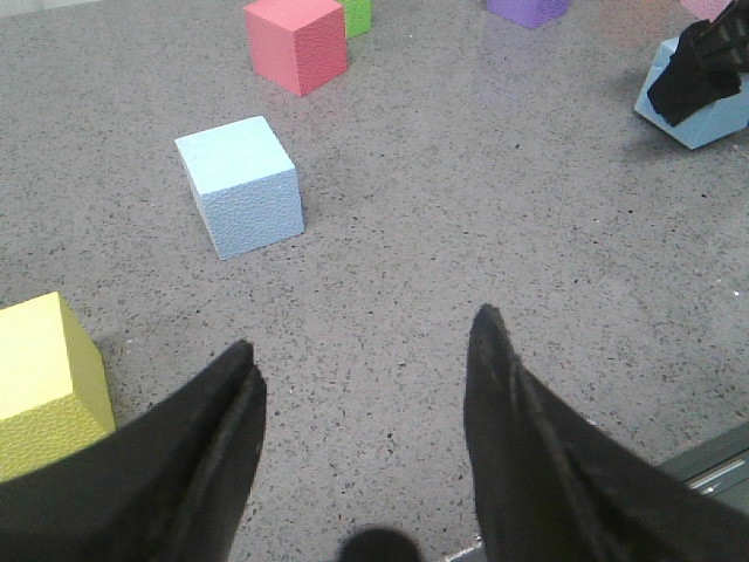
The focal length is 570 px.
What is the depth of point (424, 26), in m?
0.584
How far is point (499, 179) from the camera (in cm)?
42.6
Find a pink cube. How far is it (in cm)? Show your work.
Location: (297, 38)
Edges: (251, 49), (346, 43)
Apparent span = √((346 - 251)² + (49 - 43)²) = 95 px
True span ≈ 8.3 cm
Distance = focal length · true span / apparent span = 570 · 8.3 / 95 = 49.8 cm
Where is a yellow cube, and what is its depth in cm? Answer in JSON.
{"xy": [55, 409], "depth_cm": 25.0}
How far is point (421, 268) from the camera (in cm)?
37.0
